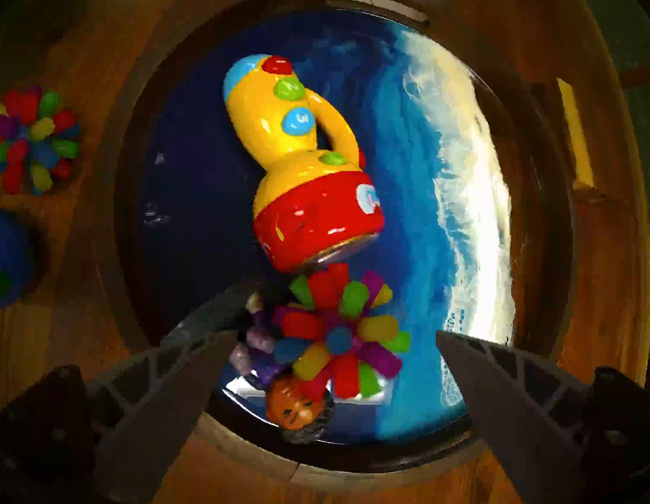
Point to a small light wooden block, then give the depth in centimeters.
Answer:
(573, 131), 30.1 centimeters

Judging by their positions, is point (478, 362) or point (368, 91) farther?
point (368, 91)

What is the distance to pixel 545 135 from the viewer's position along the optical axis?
276 millimetres

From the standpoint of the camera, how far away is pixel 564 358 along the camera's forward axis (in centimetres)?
30.2

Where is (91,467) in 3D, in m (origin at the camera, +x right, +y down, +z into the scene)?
(-0.047, 0.042, 0.044)

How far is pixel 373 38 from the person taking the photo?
10.28 inches

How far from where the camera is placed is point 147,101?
0.182 m

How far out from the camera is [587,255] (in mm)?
339

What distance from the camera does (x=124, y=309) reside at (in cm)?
15.1

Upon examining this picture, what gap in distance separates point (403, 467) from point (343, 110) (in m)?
0.284

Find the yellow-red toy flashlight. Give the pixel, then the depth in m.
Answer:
[311,172], 0.148 m

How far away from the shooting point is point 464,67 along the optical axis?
0.290m

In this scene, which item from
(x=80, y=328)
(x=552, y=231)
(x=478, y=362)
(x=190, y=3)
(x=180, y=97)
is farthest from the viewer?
(x=552, y=231)

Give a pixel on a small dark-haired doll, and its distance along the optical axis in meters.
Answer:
[295, 411], 0.153 meters

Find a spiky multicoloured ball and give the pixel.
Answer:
[341, 337]

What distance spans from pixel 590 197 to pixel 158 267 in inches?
19.78

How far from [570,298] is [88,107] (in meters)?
0.473

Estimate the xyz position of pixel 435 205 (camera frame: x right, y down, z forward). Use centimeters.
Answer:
(10.1, -4.3, 25.6)

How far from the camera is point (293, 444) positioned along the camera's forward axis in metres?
0.178

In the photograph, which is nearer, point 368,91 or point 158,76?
point 158,76

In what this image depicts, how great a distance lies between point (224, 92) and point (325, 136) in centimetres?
7.6
